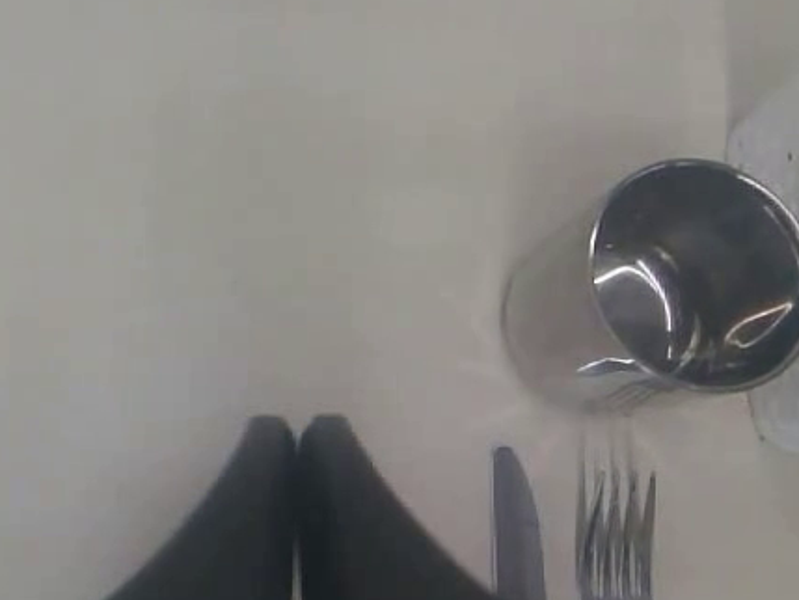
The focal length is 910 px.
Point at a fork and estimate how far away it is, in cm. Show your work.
Location: (615, 535)
Edge pixels: (578, 553), (651, 552)
Apparent size = √((651 - 578)² + (553 - 552)²) = 73 px
Real size ≈ 2.5 cm
Distance from the camera = focal length · real size / apparent size = 910 · 2.5 / 73 = 31.2 cm
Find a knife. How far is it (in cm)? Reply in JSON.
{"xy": [520, 586], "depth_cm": 30.8}
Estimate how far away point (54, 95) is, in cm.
34.0
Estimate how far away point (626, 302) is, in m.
0.331
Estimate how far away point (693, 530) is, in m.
0.321
